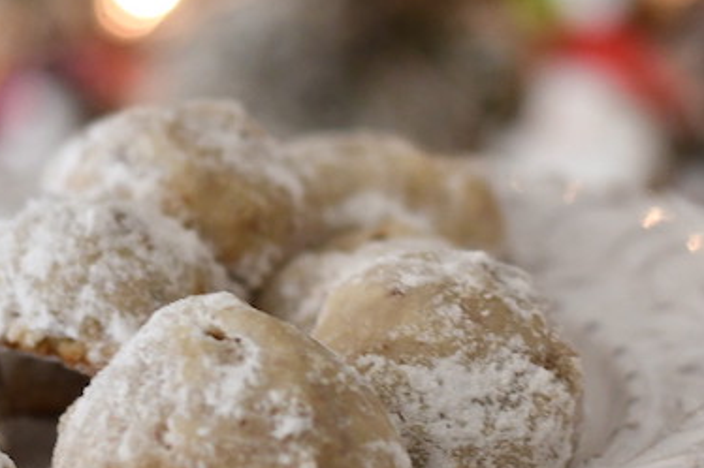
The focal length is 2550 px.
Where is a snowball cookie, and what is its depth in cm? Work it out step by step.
Position in the image: (224, 457)
Edge pixels: (55, 461), (405, 453)
Size in the image = √((405 - 55)² + (461 - 453)²) = 350 px
Real size ≈ 5.0 cm
Distance = focal length · real size / size in the image = 2550 · 5.0 / 350 = 36.4 cm
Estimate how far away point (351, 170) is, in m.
0.458
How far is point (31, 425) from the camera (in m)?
0.436
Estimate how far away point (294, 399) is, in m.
0.363
